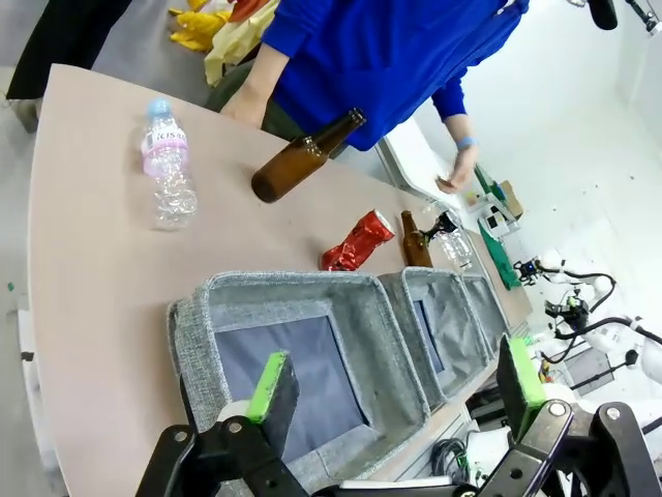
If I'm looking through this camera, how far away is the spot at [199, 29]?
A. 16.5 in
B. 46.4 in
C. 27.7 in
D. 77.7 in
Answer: D. 77.7 in
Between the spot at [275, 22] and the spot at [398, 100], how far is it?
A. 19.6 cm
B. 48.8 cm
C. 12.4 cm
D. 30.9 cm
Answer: D. 30.9 cm
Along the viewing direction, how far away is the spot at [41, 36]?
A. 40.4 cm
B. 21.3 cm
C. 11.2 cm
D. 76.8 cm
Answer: D. 76.8 cm
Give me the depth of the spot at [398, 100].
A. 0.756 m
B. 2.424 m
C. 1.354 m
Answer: A. 0.756 m
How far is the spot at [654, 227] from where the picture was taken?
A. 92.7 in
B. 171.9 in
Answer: A. 92.7 in
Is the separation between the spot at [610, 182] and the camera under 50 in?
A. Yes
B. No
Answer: B. No
